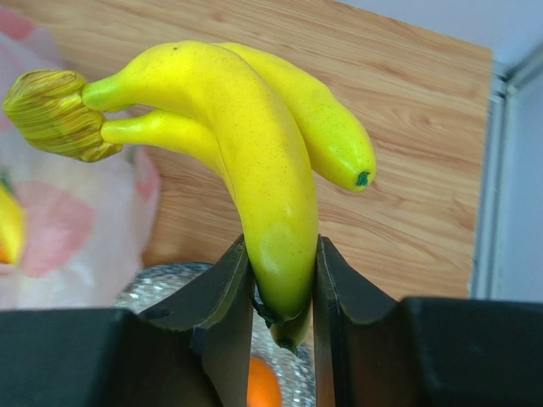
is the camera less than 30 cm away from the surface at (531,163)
No
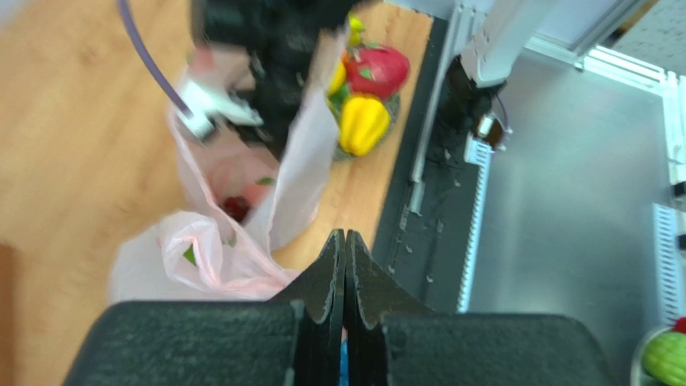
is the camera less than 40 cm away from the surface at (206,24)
Yes
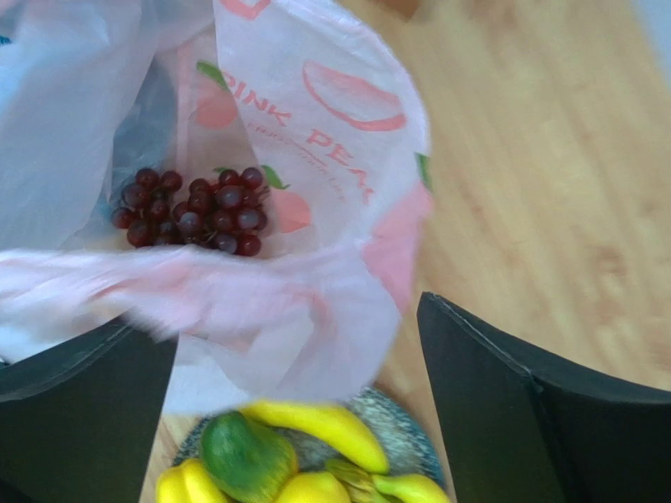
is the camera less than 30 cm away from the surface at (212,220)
No
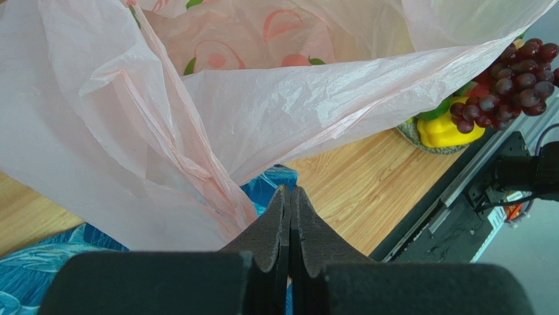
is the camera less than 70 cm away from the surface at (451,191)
Yes
